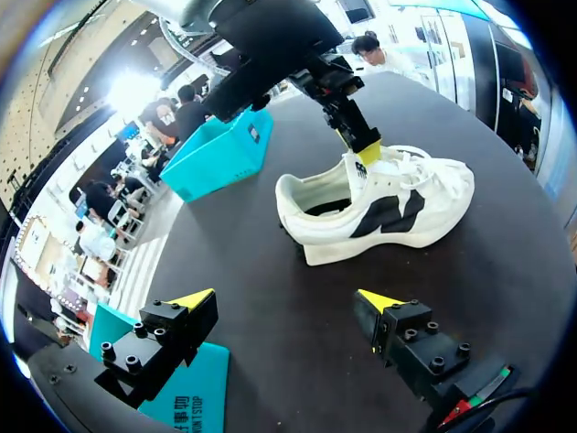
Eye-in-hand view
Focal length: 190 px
Input: How much distance separates the camera from the surface at x=135, y=137 in cm?
Output: Around 422 centimeters.
Input: How much distance separates the camera from the surface at x=148, y=286 in cm?
Output: Around 177 centimeters.
Input: How much distance separates the camera from the surface at x=386, y=308 in cm?
Output: Around 7 centimeters.
Input: How much distance separates the camera from the surface at x=281, y=140 in cm?
Output: Around 57 centimeters.
